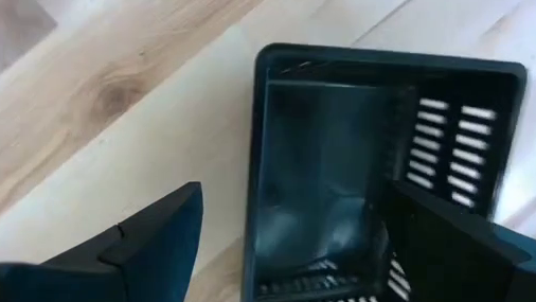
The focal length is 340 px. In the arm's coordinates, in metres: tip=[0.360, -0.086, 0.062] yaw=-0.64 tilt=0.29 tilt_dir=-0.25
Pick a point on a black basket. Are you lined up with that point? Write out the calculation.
Black basket: at (374, 118)
Where the gripper would land: (245, 143)
Gap right in the picture ≈ 0.071 m
Gap up in the picture ≈ 0.010 m
Picture right, in the arm's axes = (cos(yaw), sin(yaw)) = (cos(-0.64), sin(-0.64)) = (0.802, -0.597)
Picture up, in the arm's axes = (-sin(yaw), cos(yaw)) = (0.597, 0.802)
Move = gap right · picture right + gap up · picture up = 0.071 · (0.802, -0.597) + 0.010 · (0.597, 0.802) = (0.063, -0.034) m
Goal = tip + move = (0.360, -0.086) + (0.063, -0.034) = (0.423, -0.120) m
Distance to move = √(0.063² + (-0.034)²) = 0.072 m
Lined up (within 0.02 m)? 0.072 ≥ 0.02, so no
